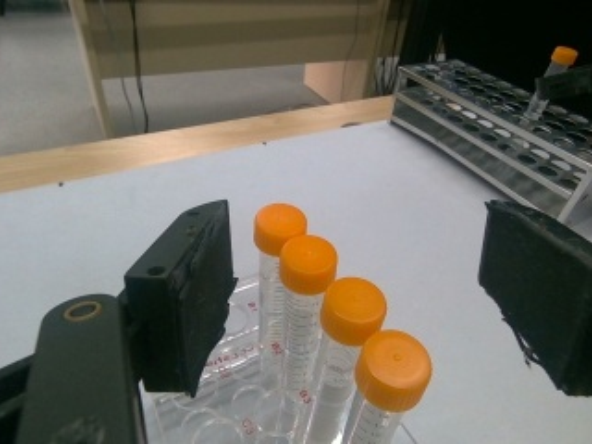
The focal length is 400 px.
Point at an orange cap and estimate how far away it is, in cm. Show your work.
Location: (393, 361)
Edges: (375, 405), (410, 336)
Span in the image = sqrt((410 - 375)^2 + (405 - 336)^2) = 77 px
Real span ≈ 2.2 cm
Distance = focal length * real span / span in the image = 400 * 2.2 / 77 = 11.4 cm
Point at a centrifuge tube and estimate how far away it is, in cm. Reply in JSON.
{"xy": [280, 221], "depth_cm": 15.6}
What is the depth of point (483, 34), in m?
1.30
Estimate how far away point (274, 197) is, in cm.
37.1
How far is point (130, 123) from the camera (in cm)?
152.7
